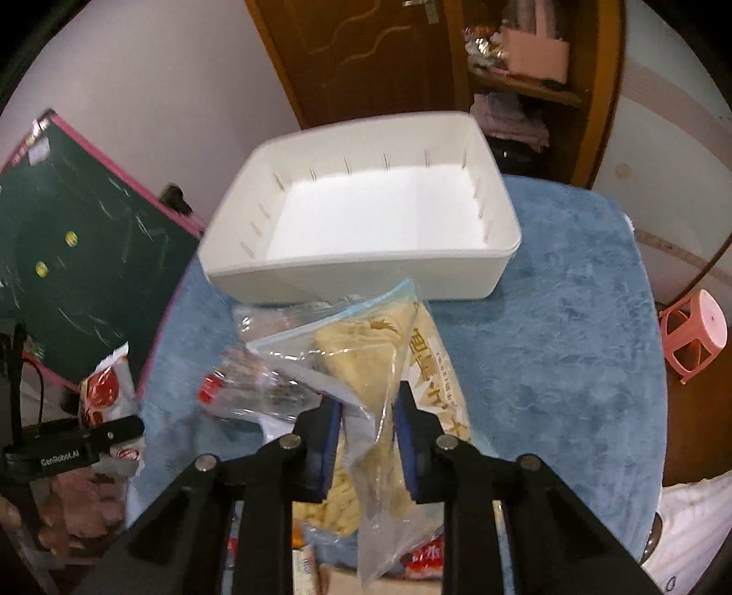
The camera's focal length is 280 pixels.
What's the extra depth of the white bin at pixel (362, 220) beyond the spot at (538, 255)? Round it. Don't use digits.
Eight centimetres.
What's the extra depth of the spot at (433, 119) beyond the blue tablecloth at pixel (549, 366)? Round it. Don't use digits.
Eight centimetres.
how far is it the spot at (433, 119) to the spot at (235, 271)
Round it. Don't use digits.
Thirty-one centimetres.
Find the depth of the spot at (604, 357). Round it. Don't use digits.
Twenty centimetres.
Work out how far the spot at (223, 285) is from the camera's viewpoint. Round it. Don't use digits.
Twenty-six centimetres.
